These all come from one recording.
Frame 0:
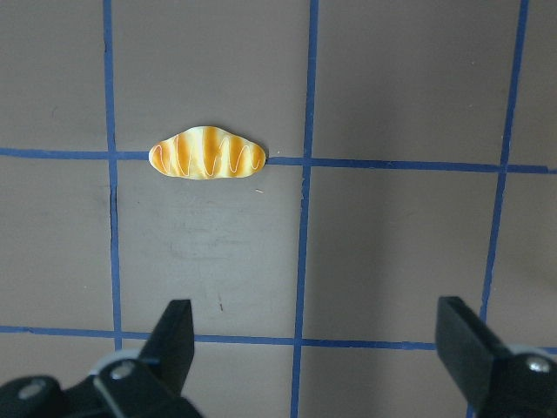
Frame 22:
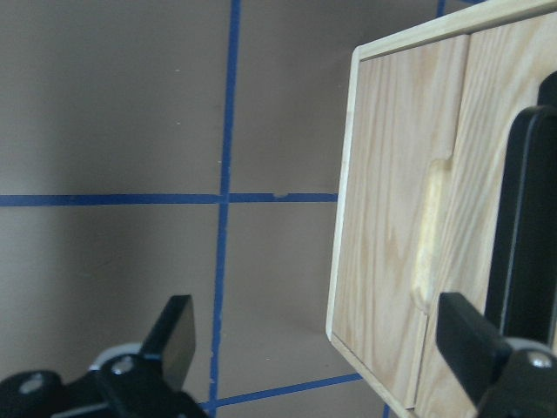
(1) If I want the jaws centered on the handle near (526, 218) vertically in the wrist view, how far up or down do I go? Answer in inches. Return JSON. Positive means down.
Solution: {"down_in": -0.8}
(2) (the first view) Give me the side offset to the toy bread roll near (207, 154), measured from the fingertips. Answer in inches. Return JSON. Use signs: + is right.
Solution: {"right_in": -4.4}
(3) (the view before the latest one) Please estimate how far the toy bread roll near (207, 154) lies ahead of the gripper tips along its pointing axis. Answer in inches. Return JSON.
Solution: {"estimate_in": 13.4}
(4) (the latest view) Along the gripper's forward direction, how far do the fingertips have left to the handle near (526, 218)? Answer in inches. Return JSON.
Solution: {"estimate_in": 2.5}
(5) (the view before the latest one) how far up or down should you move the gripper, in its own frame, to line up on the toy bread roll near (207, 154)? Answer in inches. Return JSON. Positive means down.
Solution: {"down_in": -1.3}
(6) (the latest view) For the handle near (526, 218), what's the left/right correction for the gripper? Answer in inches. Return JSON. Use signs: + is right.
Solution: {"right_in": 4.5}
